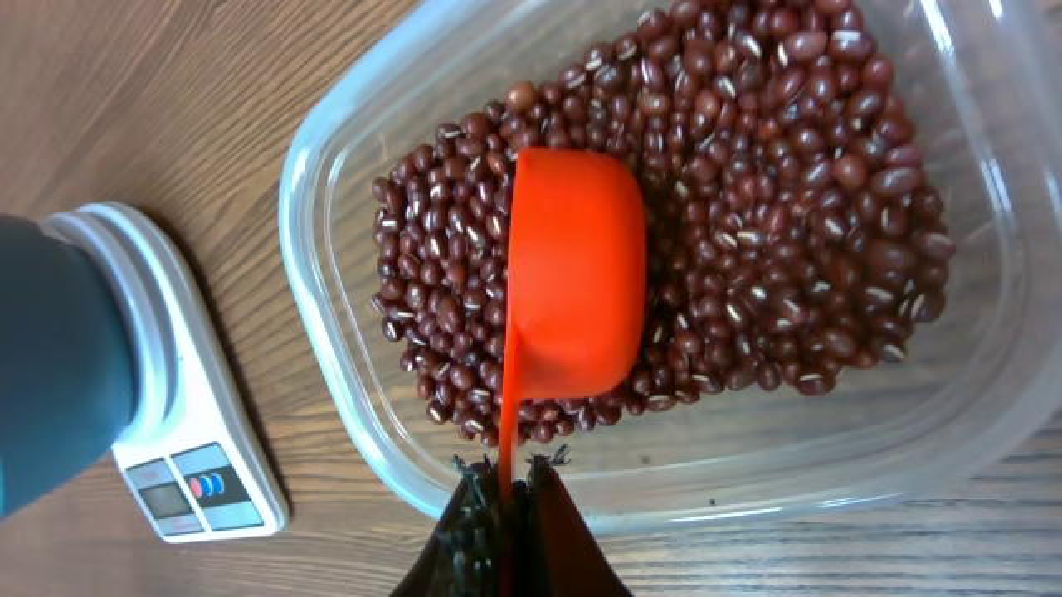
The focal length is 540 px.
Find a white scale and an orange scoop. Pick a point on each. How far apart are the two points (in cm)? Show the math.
White scale: at (189, 458), depth ≈ 31.9 cm
Orange scoop: at (588, 324), depth ≈ 10.7 cm
Difference across the image ≈ 23.2 cm
Depth difference = 31.9 − 10.7 = 21.2 cm
Distance = √(difference across the image² + depth difference²) = √(23.2² + 21.2²) = 31.4 cm
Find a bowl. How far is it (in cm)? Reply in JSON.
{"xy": [754, 455], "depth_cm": 16.8}
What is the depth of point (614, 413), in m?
0.15
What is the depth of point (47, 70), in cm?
35.7
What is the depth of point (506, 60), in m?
0.12
